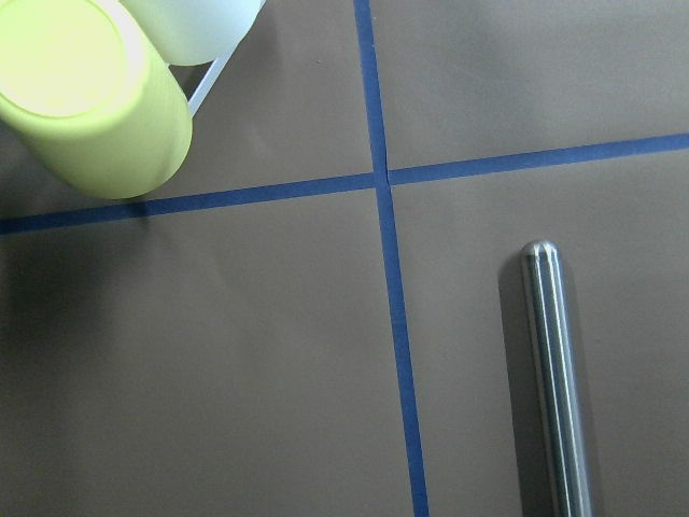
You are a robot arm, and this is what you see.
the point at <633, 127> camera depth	12.4 inches.
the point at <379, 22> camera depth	12.5 inches.
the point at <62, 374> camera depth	13.1 inches.
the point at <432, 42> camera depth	12.5 inches.
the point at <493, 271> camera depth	12.7 inches.
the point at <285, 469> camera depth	13.0 inches.
